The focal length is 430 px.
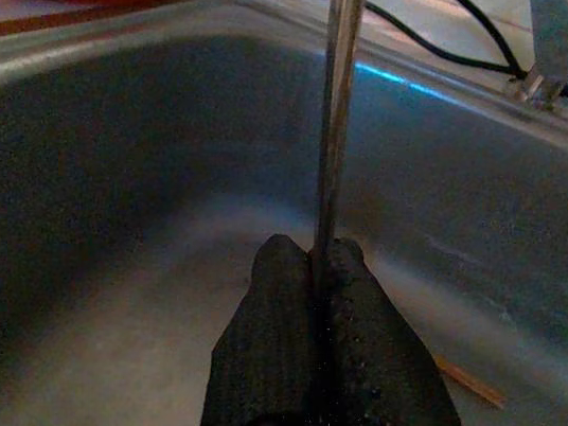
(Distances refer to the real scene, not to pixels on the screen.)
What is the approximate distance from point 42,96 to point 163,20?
0.366 feet

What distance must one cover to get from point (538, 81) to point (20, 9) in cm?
32.9

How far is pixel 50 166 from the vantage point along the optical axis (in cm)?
21.3

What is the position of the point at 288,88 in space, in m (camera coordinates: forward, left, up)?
(0.325, -0.004, 0.094)

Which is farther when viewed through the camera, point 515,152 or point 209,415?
point 515,152

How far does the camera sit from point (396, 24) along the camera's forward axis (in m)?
0.36

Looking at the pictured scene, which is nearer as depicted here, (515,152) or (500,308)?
(515,152)

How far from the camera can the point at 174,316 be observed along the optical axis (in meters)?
0.32

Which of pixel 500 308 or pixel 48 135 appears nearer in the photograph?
pixel 48 135

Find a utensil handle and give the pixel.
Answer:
[339,100]

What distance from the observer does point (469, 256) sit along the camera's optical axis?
35.2 cm

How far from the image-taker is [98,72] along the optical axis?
0.23 metres

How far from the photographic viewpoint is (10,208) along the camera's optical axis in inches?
7.72

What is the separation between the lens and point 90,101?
0.743 feet

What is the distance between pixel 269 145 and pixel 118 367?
0.20m

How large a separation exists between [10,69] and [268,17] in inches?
8.12

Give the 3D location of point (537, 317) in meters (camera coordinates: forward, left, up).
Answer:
(0.349, -0.208, -0.086)

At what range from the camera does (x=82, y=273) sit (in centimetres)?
26.9
